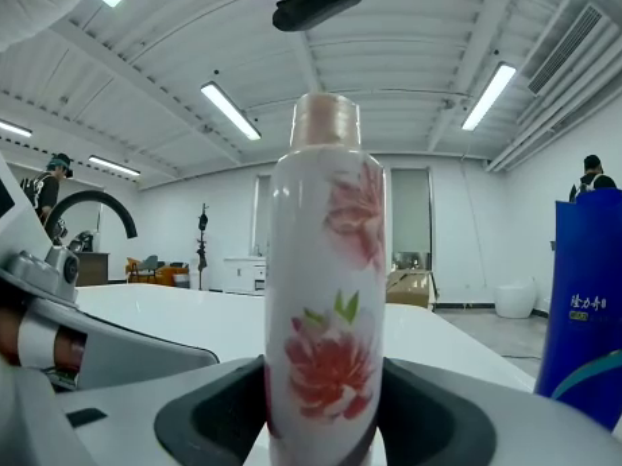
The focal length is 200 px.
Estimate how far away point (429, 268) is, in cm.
345.8
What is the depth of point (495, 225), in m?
2.972
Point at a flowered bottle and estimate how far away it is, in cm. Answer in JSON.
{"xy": [321, 315], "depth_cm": 8.1}
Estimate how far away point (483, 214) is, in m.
3.048
